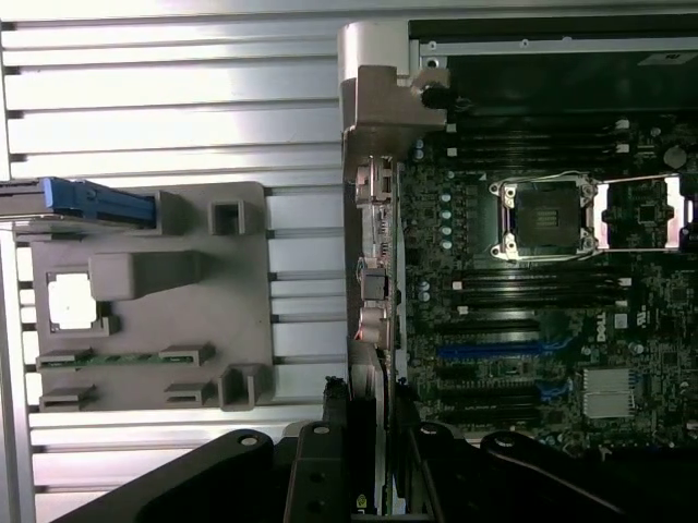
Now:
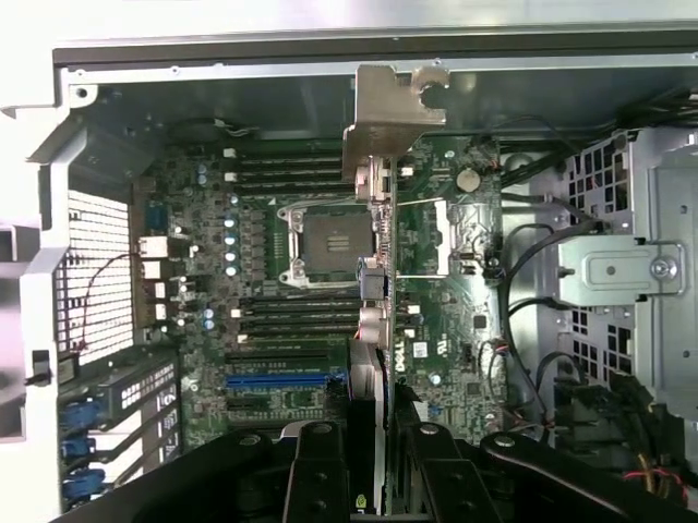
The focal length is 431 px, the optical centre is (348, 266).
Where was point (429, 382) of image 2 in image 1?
[628, 352]
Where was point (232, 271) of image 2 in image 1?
[449, 245]
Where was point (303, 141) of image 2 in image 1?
[515, 117]
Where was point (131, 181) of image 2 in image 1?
hidden
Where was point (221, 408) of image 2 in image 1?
[430, 377]
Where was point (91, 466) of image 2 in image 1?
hidden
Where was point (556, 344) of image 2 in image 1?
out of view
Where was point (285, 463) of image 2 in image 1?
on the gripper
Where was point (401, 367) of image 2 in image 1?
[602, 338]
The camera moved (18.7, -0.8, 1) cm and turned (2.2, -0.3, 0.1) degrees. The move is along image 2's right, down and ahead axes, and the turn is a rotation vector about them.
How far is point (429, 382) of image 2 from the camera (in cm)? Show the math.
In image 1: (628, 352)
Lens distortion: small
Corrected for the turn = (628, 352) rotated by (-2.2, 0.3, -0.1) degrees = (634, 369)
Shift in x = 634 - 429 = 205 px
Pixels from centre = 634 - 348 = 286 px
Depth = (focal length * move right - pixels from centre * move ahead) / shift = (431 * 18.7 - 286 * 1) / 205 = (8059.7 - 286) / 205 = 7773.7 / 205 = 37.9 cm
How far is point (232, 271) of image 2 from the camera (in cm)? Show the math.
In image 1: (449, 245)
Lens distortion: small
Corrected for the turn = (449, 245) rotated by (-2.2, 0.3, -0.1) degrees = (451, 261)
Shift in x = 451 - 232 = 219 px
Pixels from centre = 451 - 348 = 103 px
Depth = (focal length * move right - pixels from centre * move ahead) / shift = (431 * 18.7 - 103 * 1) / 219 = (8059.7 - 103) / 219 = 7956.7 / 219 = 36.3 cm
